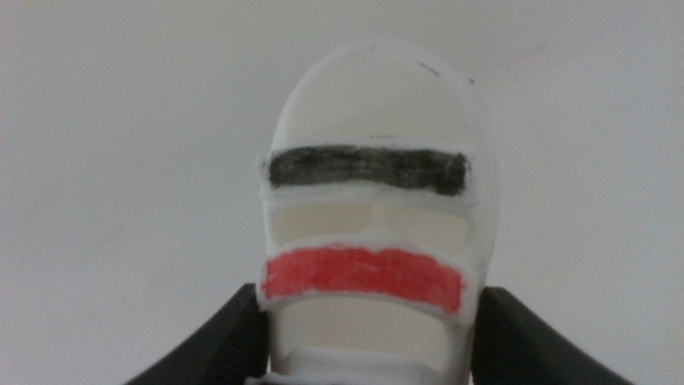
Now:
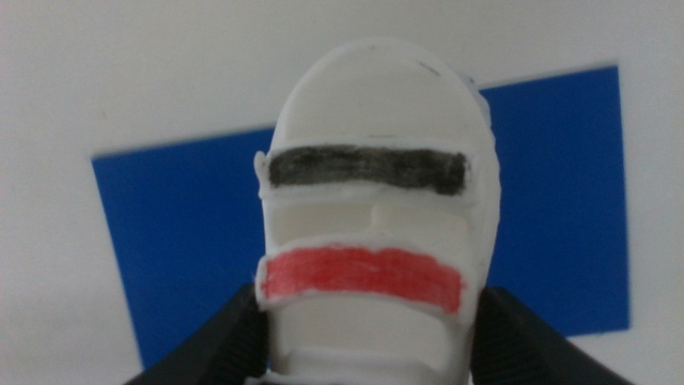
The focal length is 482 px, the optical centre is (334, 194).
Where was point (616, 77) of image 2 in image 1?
out of view
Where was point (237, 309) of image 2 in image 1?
on the gripper
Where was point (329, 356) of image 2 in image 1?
moved
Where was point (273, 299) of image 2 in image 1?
moved
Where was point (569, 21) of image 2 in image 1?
out of view
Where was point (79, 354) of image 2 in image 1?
out of view
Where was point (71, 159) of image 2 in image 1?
out of view
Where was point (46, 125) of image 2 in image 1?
out of view
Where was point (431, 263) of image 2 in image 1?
on the gripper
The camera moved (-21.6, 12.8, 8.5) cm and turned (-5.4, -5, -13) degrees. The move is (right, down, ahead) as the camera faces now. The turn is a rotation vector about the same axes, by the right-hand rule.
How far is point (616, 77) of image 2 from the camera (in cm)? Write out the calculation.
In image 1: out of view, so can't triangulate
Depth ≈ 16.9 cm
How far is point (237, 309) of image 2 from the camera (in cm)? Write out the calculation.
In image 1: it moves with the camera, so can't triangulate
Depth ≈ 9.9 cm
